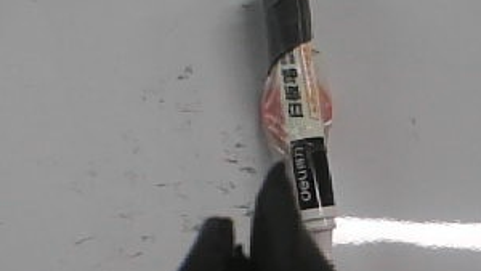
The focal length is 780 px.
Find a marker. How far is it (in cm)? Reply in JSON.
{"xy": [295, 95], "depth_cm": 31.6}
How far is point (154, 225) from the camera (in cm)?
33.2
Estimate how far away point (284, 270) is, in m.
0.100
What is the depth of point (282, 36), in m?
0.320
